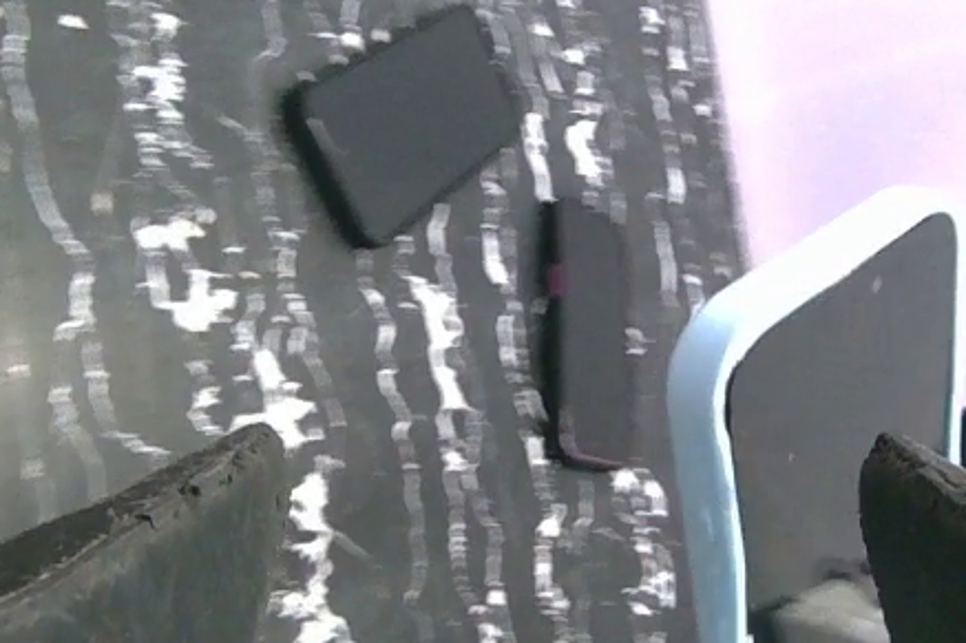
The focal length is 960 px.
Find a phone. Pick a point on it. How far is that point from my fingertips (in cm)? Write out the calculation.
Where the fingertips would meet: pixel (571, 448), depth ≈ 14.9 cm
Phone: pixel (405, 116), depth ≈ 43.3 cm
Forward = object depth − fingertip depth = 43.3 − 14.9 = 28.4 cm
Right of the fingertips ≈ -8.0 cm
Down from the fingertips ≈ -11.7 cm
Total distance = √(forward² + right² + down²) = √(28.4² + (-8.0)² + (-11.7)²) = 31.7 cm
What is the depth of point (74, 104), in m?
0.309
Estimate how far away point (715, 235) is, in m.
0.740
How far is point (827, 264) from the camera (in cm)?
15.4
